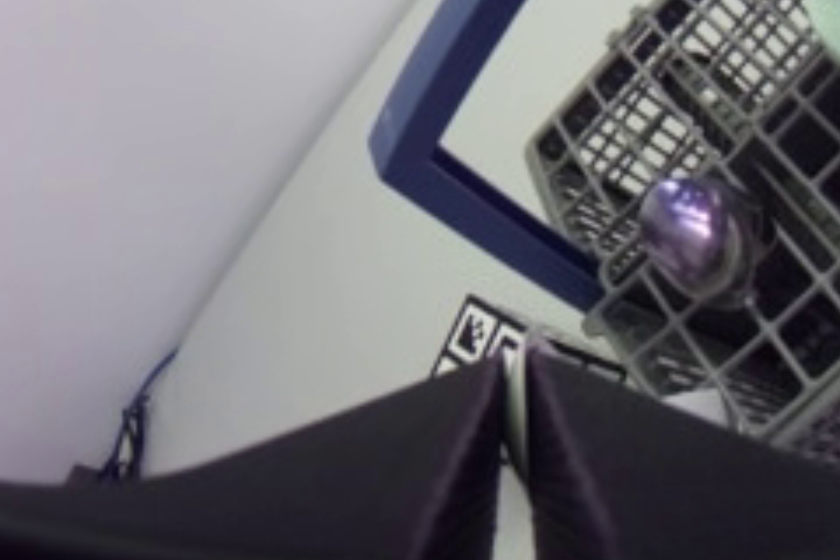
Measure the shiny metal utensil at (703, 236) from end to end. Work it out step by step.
Physical size ≈ 3.2 cm
Endpoints: (643, 207), (759, 264)
Size in pixels = √((759 − 643)² + (264 − 207)²) = 129 px
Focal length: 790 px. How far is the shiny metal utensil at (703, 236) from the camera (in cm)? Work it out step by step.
Depth = focal length × physical size ÷ size in pixels = 790 × 3.2 ÷ 129 = 19.6 cm
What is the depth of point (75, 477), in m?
0.771
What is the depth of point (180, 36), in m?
0.633
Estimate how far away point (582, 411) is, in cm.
7.7
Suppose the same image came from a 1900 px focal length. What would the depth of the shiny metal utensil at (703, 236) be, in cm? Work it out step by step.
Depth = focal length × physical size ÷ size in pixels = 1900 × 3.2 ÷ 129 = 47.1 cm
